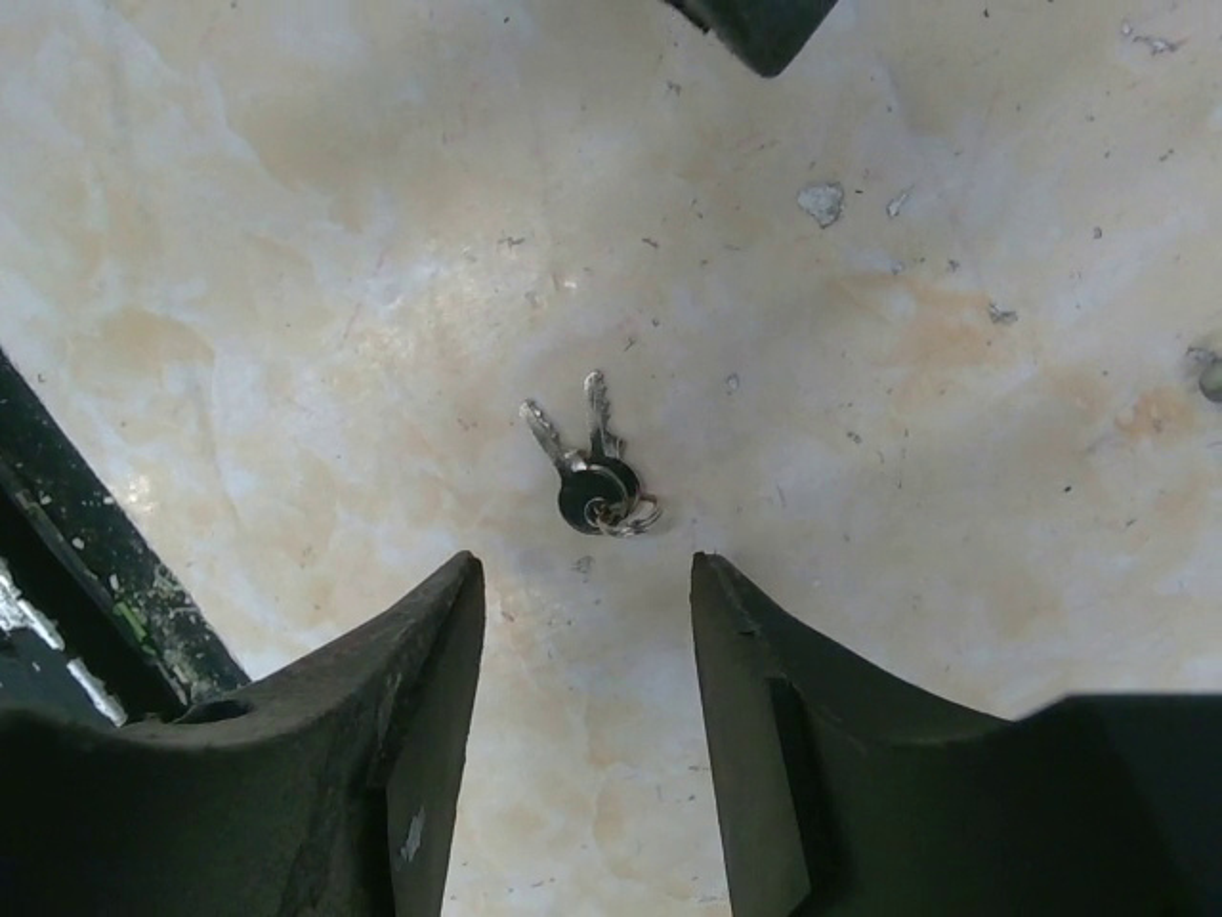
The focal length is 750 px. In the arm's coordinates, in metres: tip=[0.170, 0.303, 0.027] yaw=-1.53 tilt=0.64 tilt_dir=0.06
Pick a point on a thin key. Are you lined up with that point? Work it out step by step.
Thin key: at (604, 444)
Spot straight below the gripper: (594, 538)
Gap right in the image ≈ 0.002 m
Gap up in the image ≈ 0.021 m
Image right, in the arm's axes = (cos(yaw), sin(yaw)) = (cos(-1.53), sin(-1.53)) = (0.041, -0.999)
Image up, in the arm's axes = (-sin(yaw), cos(yaw)) = (0.999, 0.041)
Move = gap right * image right + gap up * image up = 0.002 * (0.041, -0.999) + 0.021 * (0.999, 0.041) = (0.021, -0.001) m
Goal = tip + move = (0.170, 0.303) + (0.021, -0.001) = (0.191, 0.302) m
Length of the move = sqrt(0.021^2 + (-0.001)^2) = 0.021 m
Lined up (within 0.02 m)? 0.021 >= 0.02, so no
